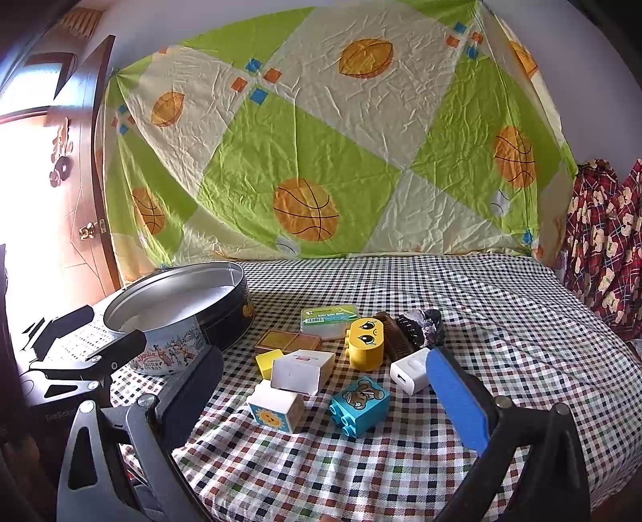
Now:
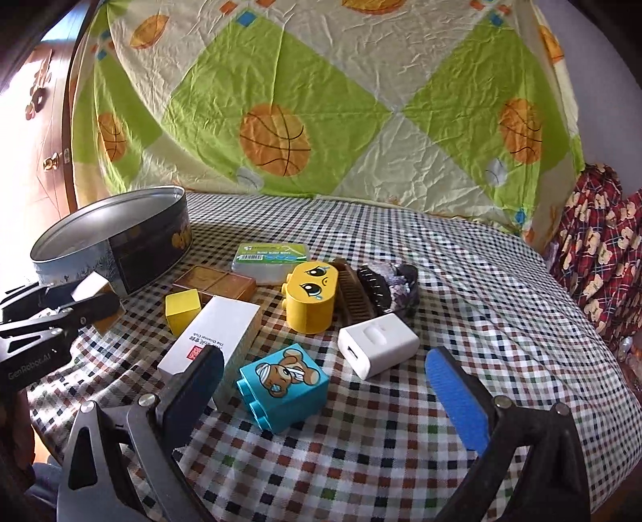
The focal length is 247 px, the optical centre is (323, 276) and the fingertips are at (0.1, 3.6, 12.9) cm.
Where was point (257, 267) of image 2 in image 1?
[321, 327]
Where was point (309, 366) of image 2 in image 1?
[376, 389]
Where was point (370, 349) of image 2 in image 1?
[413, 374]
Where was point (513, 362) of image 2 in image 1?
[523, 367]
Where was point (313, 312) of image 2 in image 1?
[370, 355]
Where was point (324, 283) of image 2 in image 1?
[374, 333]
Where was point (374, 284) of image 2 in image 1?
[410, 328]
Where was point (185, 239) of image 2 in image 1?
[251, 309]
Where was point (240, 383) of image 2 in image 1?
[333, 406]
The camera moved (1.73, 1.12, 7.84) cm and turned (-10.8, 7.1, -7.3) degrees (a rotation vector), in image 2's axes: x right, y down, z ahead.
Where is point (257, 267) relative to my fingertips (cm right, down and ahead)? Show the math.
Same point in image 1: (321, 327)
Lens distortion: small
With the camera's turn undone = (321, 327) rotated by (10.8, -7.1, 7.3) degrees = (287, 277)
Disparity in x = 287 - 257 = 30 px
Pixels from centre = 287 - 323 = -36 px
Depth = (focal length * move right - pixels from centre * move ahead) / disparity = (247 * 1.73 - (-36) * 7.84) / 30 = (427.31 - (-282.24)) / 30 = 709.55 / 30 = 23.7 cm
Right of the camera: about -6.5 cm
Down from the camera: about -0.9 cm
Offset = (right, down, depth) - fingertips = (-6.5, -0.9, 23.7) - (0.1, 3.6, 12.9) = (-6.6, -4.5, 10.8) cm
Between the fingers? no
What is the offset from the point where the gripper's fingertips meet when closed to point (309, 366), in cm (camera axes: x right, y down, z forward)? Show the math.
Same point in image 1: (376, 389)
Lens distortion: too large to triangulate
Depth: about 12.7 cm
Right of the camera: about -0.8 cm
Down from the camera: about 4.9 cm
Offset = (right, down, depth) - fingertips = (-0.8, 4.9, 12.7) - (0.1, 3.6, 12.9) = (-0.9, 1.3, -0.2) cm
Between the fingers? maybe
